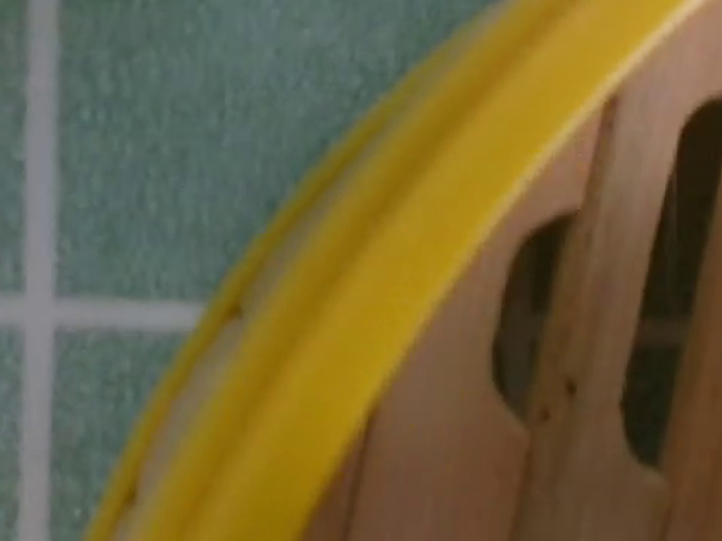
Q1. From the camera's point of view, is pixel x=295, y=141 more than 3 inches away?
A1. Yes.

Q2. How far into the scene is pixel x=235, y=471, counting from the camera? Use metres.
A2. The camera is 0.079 metres from pixel x=235, y=471.

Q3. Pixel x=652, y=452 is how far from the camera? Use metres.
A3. The camera is 0.123 metres from pixel x=652, y=452.

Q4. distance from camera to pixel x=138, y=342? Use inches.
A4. Its depth is about 5.6 inches.

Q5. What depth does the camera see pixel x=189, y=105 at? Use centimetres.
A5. Roughly 14.6 centimetres.

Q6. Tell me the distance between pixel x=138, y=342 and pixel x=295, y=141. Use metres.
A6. About 0.027 metres apart.

